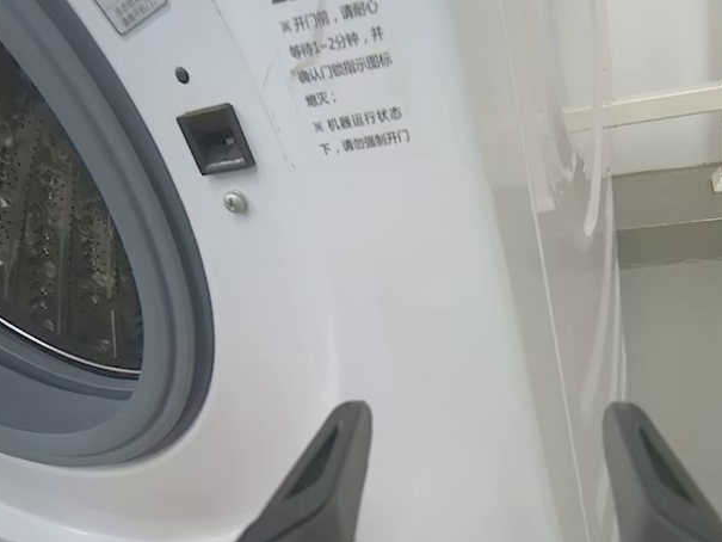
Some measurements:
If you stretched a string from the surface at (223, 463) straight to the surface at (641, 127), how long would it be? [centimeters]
roughly 80.3 centimeters
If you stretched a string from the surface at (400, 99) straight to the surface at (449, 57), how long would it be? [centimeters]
roughly 1.7 centimeters
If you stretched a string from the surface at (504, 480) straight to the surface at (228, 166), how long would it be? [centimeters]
roughly 14.7 centimeters
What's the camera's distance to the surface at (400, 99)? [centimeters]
roughly 15.4 centimeters
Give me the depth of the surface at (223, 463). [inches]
roughly 12.3 inches
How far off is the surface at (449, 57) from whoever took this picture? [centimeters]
roughly 14.5 centimeters
